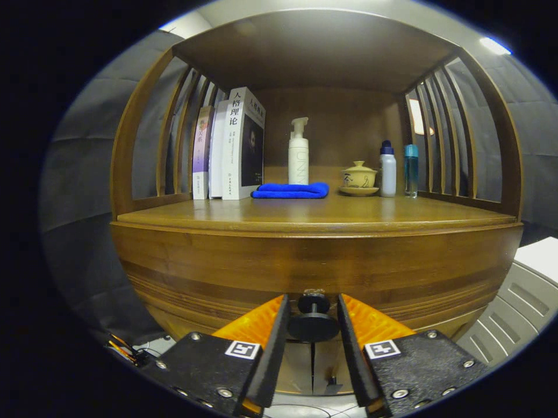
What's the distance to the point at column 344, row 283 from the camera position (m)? 0.136 m
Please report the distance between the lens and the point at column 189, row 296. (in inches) 6.7 in
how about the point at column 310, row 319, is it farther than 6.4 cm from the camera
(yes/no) yes
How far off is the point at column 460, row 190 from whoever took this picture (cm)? 22.1 cm
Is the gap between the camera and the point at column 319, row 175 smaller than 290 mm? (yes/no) no
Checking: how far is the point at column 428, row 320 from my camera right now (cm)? 12.1 cm
